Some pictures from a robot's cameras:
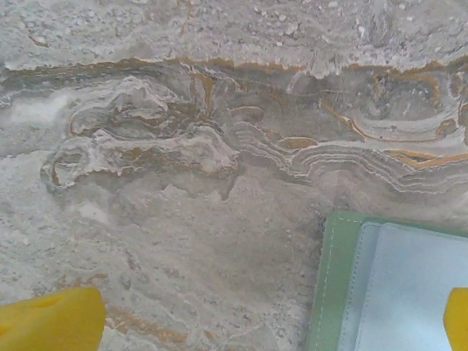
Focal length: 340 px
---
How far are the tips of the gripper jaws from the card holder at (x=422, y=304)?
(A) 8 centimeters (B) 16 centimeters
(A)
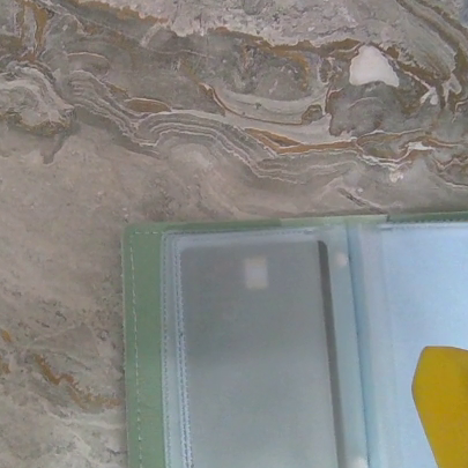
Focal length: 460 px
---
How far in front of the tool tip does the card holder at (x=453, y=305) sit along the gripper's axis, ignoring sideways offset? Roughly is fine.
7 centimeters
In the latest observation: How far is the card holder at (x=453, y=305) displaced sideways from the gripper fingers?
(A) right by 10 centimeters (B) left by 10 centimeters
(A)
